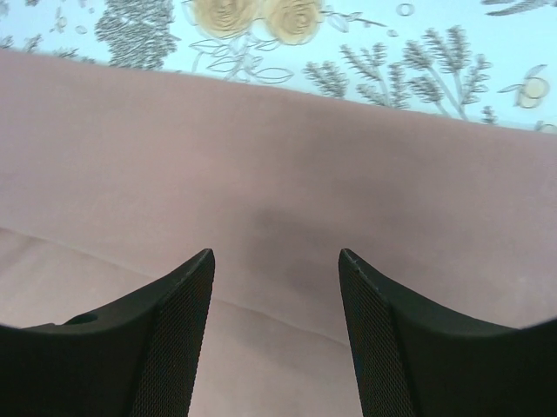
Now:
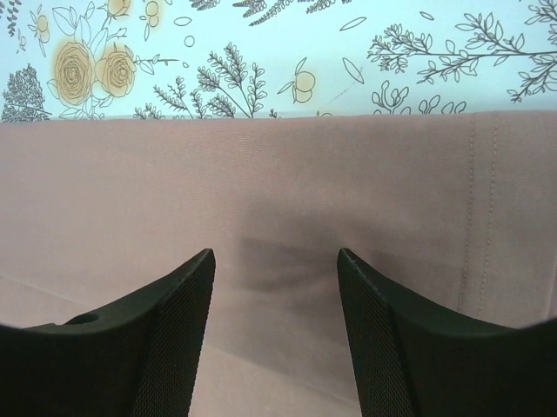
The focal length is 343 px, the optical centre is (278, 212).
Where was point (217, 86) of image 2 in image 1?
[427, 66]
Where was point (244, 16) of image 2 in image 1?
[482, 2]
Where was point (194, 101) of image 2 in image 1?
[392, 74]
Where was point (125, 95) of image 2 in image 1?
[298, 45]
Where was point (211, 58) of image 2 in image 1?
[428, 35]
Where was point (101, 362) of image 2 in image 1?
on the gripper
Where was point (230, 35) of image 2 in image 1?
[459, 17]
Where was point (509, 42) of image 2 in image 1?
out of view
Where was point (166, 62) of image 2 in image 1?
[367, 23]
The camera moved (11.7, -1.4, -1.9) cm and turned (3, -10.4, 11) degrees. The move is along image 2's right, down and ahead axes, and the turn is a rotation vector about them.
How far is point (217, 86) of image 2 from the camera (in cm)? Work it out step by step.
Same point in image 1: (427, 66)
Lens distortion: small
Corrected for the turn = (427, 66) rotated by (-3, 10.4, -11) degrees = (470, 41)
Parallax in x = 470 - 217 = 253 px
Pixels from centre = 470 - 278 = 192 px
Depth = (focal length × move right - pixels from centre × move ahead) / parallax = (343 × 11.7 - 192 × (-1.9)) / 253 = (4013.1 - (-364.8)) / 253 = 4377.9 / 253 = 17.3 cm
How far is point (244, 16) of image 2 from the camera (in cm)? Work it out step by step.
Same point in image 1: (482, 2)
Lens distortion: small
Corrected for the turn = (482, 2) rotated by (-3, 10.4, -11) degrees = (518, -42)
Parallax in x = 518 - 244 = 274 px
Pixels from centre = 518 - 278 = 240 px
Depth = (focal length × move right - pixels from centre × move ahead) / parallax = (343 × 11.7 - 240 × (-1.9)) / 274 = (4013.1 - (-456)) / 274 = 4469.1 / 274 = 16.3 cm
